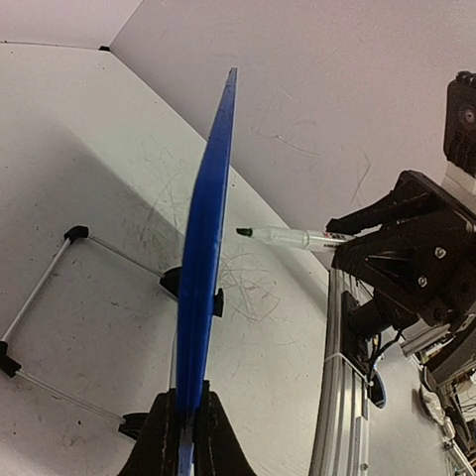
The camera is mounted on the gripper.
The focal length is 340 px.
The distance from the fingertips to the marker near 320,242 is 10.3 centimeters.
